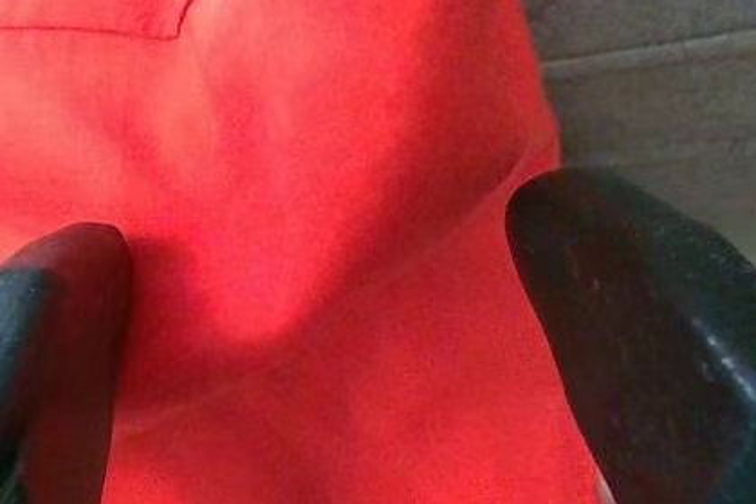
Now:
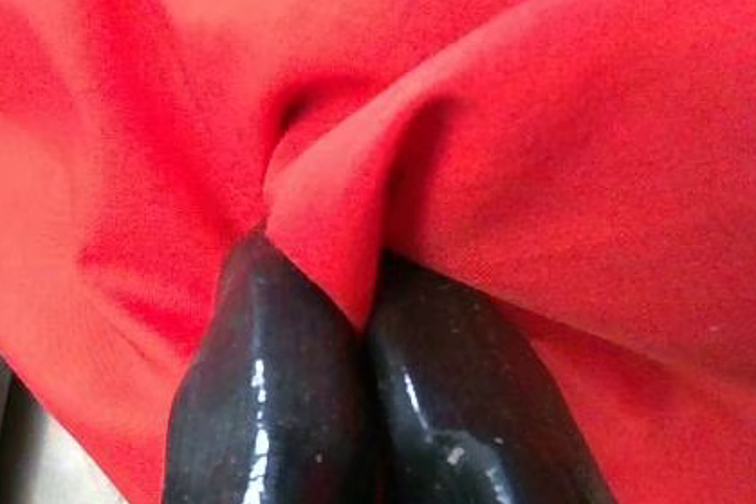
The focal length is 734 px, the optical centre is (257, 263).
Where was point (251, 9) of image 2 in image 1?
out of view
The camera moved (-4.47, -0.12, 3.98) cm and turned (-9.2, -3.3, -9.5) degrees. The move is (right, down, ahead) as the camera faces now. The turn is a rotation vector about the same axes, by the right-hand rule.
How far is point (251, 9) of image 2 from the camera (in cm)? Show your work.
In image 1: out of view, so can't triangulate
Depth by eye ≈ 8.1 cm
